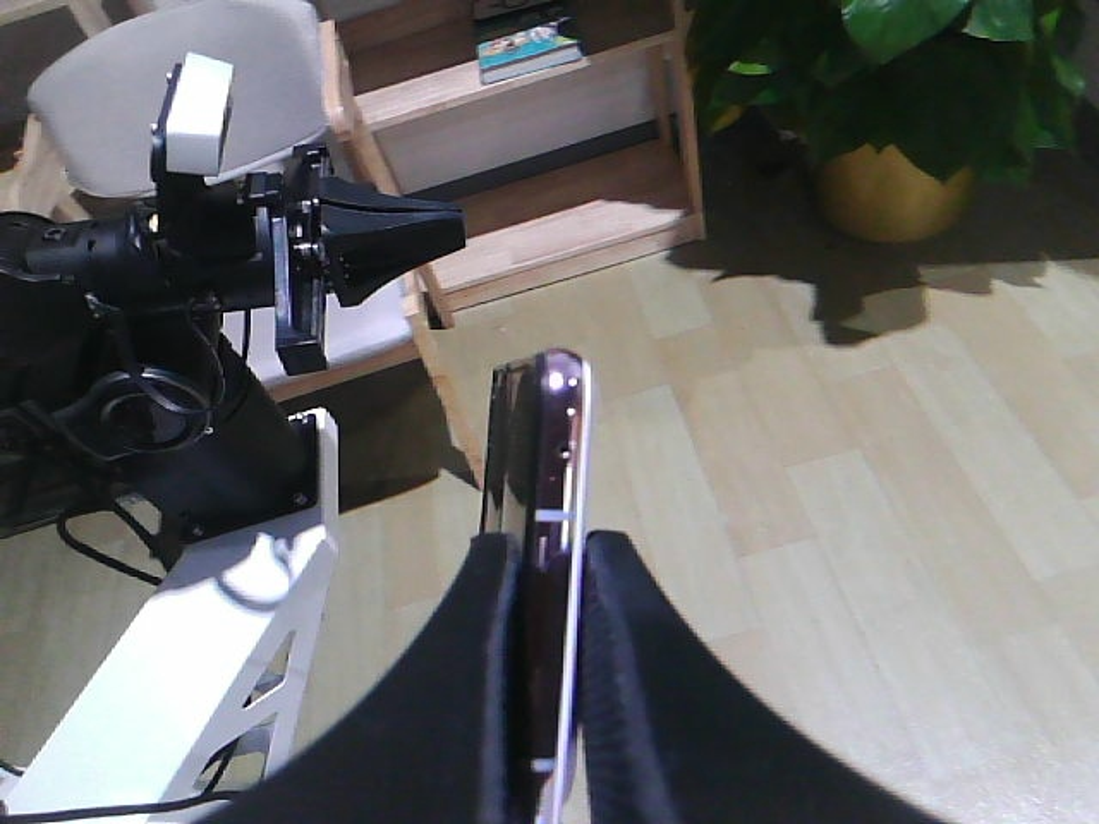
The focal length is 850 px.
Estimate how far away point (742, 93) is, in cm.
128.7
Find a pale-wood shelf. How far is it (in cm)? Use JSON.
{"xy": [565, 189], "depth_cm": 193.2}
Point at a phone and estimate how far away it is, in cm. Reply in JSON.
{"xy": [543, 447], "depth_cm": 12.4}
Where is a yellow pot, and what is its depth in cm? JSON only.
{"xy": [895, 186], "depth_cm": 157.0}
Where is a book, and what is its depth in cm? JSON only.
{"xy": [526, 45], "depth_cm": 148.0}
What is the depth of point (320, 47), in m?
1.316
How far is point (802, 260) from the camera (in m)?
1.713
